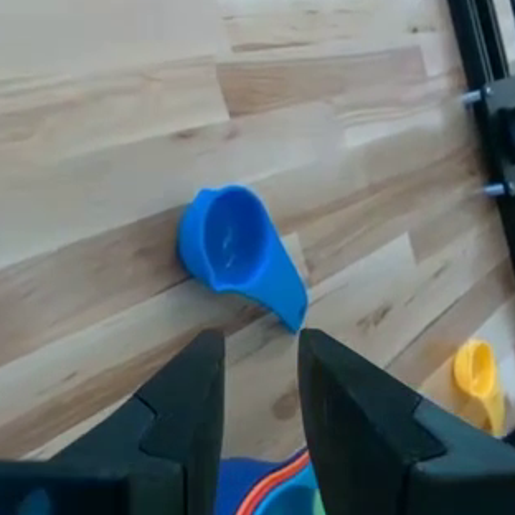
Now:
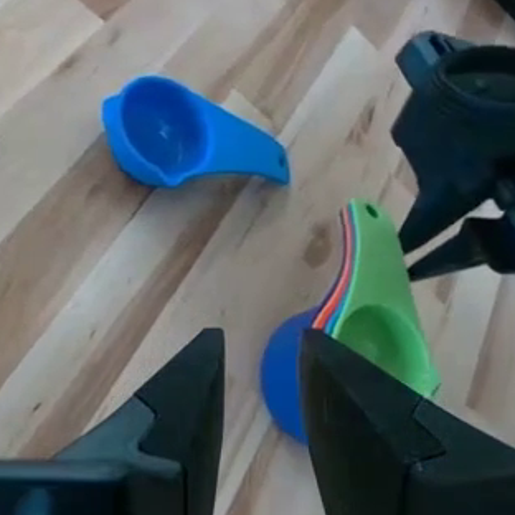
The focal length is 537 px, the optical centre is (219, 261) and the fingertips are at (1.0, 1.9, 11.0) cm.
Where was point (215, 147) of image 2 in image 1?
[261, 276]
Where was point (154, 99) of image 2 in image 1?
[238, 209]
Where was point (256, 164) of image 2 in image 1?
[281, 304]
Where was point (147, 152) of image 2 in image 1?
[209, 249]
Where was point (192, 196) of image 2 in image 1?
[217, 303]
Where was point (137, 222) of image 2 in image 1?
[163, 298]
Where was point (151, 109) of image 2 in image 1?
[231, 216]
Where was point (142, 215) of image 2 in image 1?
[170, 295]
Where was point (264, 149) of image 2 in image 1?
[294, 295]
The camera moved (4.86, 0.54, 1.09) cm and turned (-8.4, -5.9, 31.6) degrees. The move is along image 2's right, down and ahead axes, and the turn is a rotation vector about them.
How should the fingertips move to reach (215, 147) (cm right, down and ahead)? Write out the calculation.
Match in image 1: (261, 276)
Lens distortion: small
With the camera's turn undone = (261, 276) rotated by (8.4, 5.9, -31.6) degrees = (295, 160)
Shift in x = 295 - 215 = 80 px
Pixels from centre = 295 - 219 = 76 px
Depth = (focal length * move right - pixels from centre * move ahead) / shift = (537 * 4.86 - 76 * 1.09) / 80 = (2609.82 - 82.84) / 80 = 2526.98 / 80 = 31.6 cm
Right of the camera = (x - centre x) * depth / focal length = (215 - 219) * 31.6 / 537 = -0.2 cm
Down from the camera = (y - centre y) * depth / focal length = (147 - 261) * 31.6 / 537 = -6.7 cm
Offset = (right, down, depth) - fingertips = (-0.2, -6.7, 31.6) - (1.0, 1.9, 11.0) = (-1.2, -8.6, 20.6) cm
Between the fingers? no
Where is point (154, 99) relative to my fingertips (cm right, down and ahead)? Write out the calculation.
Match in image 1: (238, 209)
Lens distortion: small
With the camera's turn undone = (238, 209) rotated by (8.4, 5.9, -31.6) degrees = (239, 114)
Shift in x = 239 - 154 = 85 px
Pixels from centre = 239 - 219 = 20 px
Depth = (focal length * move right - pixels from centre * move ahead) / shift = (537 * 4.86 - 20 * 1.09) / 85 = (2609.82 - 21.8) / 85 = 2588.02 / 85 = 30.4 cm
Right of the camera = (x - centre x) * depth / focal length = (154 - 219) * 30.4 / 537 = -3.7 cm
Down from the camera = (y - centre y) * depth / focal length = (99 - 261) * 30.4 / 537 = -9.2 cm
Offset = (right, down, depth) - fingertips = (-3.7, -9.2, 30.4) - (1.0, 1.9, 11.0) = (-4.7, -11.1, 19.4) cm
Between the fingers? no
